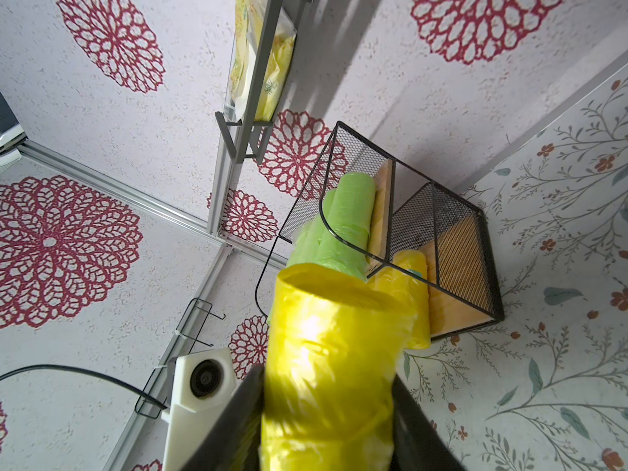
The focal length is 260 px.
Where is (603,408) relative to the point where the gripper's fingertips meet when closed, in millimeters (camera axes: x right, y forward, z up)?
(222, 104, -76)

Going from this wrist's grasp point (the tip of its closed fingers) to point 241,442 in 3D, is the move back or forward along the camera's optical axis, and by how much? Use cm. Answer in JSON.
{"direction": "back", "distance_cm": 2.7}

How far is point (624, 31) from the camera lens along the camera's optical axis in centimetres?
29.7

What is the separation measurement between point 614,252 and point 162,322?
82.4cm

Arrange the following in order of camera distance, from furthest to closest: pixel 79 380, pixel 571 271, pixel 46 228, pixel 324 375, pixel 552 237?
pixel 46 228 → pixel 79 380 → pixel 552 237 → pixel 571 271 → pixel 324 375

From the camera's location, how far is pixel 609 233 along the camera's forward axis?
0.237 metres

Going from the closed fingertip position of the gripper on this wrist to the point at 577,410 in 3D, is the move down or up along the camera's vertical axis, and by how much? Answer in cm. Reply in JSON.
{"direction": "down", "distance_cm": 8.6}

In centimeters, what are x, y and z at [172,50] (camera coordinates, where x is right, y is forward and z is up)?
(-24.1, 44.8, 29.4)

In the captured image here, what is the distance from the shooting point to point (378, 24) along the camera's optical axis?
0.357m

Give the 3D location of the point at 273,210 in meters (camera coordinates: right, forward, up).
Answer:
(-0.107, 0.711, 0.063)

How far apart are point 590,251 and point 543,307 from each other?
6.6cm

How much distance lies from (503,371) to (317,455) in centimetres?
30.2

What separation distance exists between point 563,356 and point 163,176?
0.824m

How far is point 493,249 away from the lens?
351 millimetres

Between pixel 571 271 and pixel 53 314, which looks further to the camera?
pixel 53 314

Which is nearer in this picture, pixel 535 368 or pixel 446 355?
pixel 535 368

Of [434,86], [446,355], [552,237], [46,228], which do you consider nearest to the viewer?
[552,237]

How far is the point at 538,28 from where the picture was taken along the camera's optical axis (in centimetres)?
31.9

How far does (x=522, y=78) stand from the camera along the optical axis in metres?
0.360

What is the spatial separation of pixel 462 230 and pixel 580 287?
16.6 centimetres

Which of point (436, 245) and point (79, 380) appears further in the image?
point (79, 380)

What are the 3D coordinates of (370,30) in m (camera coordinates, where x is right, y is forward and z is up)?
(0.080, 0.364, 0.270)

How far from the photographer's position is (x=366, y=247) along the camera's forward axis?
0.305 m

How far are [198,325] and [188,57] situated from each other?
1.870 feet

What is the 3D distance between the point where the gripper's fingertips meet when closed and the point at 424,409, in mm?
342

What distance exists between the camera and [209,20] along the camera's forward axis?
40.1cm

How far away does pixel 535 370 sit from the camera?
0.252 meters
